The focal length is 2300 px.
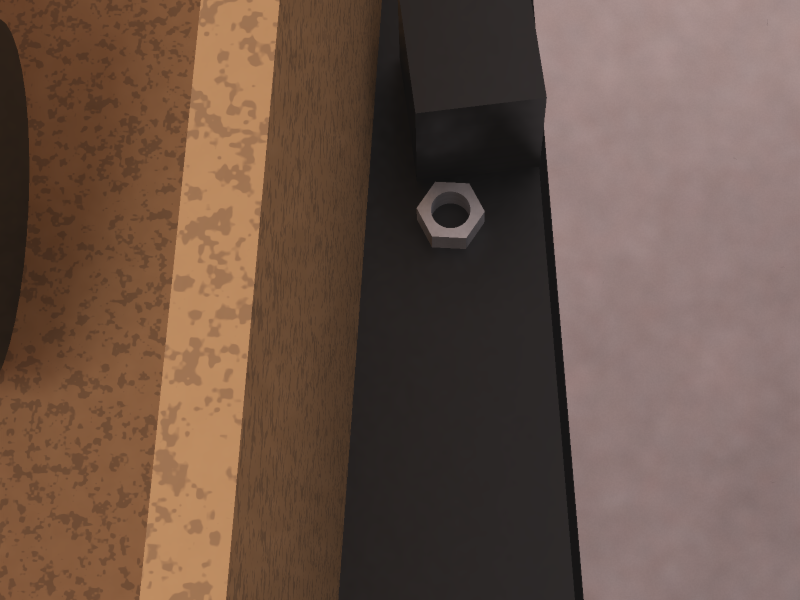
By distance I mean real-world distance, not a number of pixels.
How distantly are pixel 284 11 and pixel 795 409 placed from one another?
2.938 feet

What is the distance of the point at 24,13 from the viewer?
20.55 inches

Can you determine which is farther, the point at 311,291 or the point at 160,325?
the point at 160,325

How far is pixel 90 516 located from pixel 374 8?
0.406 ft

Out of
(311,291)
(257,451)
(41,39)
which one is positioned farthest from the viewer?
(41,39)

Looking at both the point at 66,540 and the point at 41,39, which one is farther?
the point at 41,39

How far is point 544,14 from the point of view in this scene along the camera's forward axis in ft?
4.032

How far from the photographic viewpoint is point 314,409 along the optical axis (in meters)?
0.377

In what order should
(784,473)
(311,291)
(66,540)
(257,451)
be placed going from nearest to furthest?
(257,451) < (311,291) < (66,540) < (784,473)

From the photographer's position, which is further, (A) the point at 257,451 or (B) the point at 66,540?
(B) the point at 66,540

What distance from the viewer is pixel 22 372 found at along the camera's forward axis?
493 millimetres

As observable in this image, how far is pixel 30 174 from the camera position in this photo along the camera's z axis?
50.8cm

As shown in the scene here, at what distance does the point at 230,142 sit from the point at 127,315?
0.228 m

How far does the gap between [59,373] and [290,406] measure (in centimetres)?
17.4

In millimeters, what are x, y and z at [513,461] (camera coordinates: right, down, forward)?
(24, 34, 487)

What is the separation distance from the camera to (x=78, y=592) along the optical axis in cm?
47.6

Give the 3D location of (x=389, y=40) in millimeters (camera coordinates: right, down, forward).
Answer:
(-2, -59, 521)

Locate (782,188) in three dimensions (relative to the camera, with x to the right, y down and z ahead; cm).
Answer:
(19.8, -5.8, 119.3)

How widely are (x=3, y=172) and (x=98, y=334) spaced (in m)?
0.043

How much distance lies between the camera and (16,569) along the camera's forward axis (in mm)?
478

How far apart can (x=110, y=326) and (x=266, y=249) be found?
0.221m

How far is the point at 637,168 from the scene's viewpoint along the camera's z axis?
119.8cm

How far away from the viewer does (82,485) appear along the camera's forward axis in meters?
0.484
